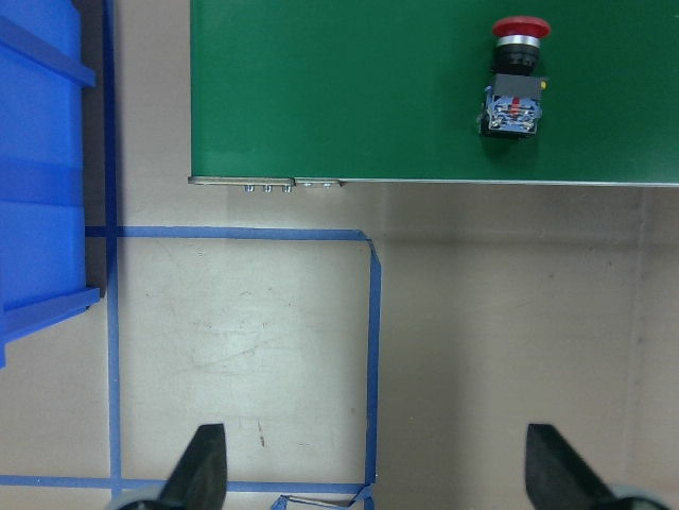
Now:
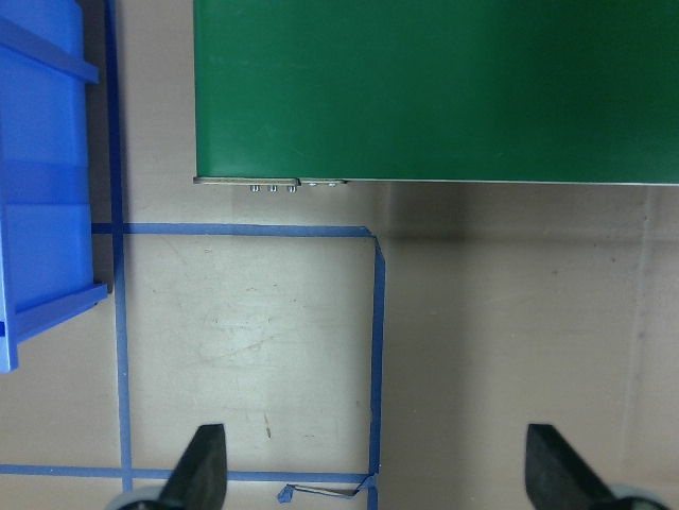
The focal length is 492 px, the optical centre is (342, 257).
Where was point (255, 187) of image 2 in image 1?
[249, 187]
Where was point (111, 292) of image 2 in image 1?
[104, 296]
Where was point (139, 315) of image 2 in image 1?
[131, 319]
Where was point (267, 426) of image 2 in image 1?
[261, 434]
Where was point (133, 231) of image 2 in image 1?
[127, 234]
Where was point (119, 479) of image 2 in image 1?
[108, 490]
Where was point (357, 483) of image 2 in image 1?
[352, 494]
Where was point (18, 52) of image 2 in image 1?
[14, 51]
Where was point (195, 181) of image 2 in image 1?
[190, 181]
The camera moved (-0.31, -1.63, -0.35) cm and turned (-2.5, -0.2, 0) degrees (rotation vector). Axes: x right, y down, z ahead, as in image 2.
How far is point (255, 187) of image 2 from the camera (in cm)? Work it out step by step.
In image 1: (249, 187)
Lens distortion: small
Corrected for the turn = (249, 187) rotated by (2.5, 0.2, 0) degrees = (250, 165)
Shift in y = 165 - 187 = -22 px
Pixels from centre = 165 - 257 = -92 px
Depth = (focal length * move down - pixels from centre * move ahead) / shift = (492 * (-1.63) - (-92) * (-0.35)) / (-22) = (-801.96 - 32.2) / (-22) = -834.16 / (-22) = 37.9 cm
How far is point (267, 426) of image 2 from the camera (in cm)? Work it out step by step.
In image 1: (261, 434)
Lens distortion: small
Corrected for the turn = (261, 434) rotated by (2.5, 0.2, 0) degrees = (264, 410)
Shift in y = 410 - 426 = -16 px
Pixels from centre = 410 - 257 = 153 px
Depth = (focal length * move down - pixels from centre * move ahead) / shift = (492 * (-1.63) - 153 * (-0.35)) / (-16) = (-801.96 - (-53.55)) / (-16) = -748.41 / (-16) = 46.8 cm
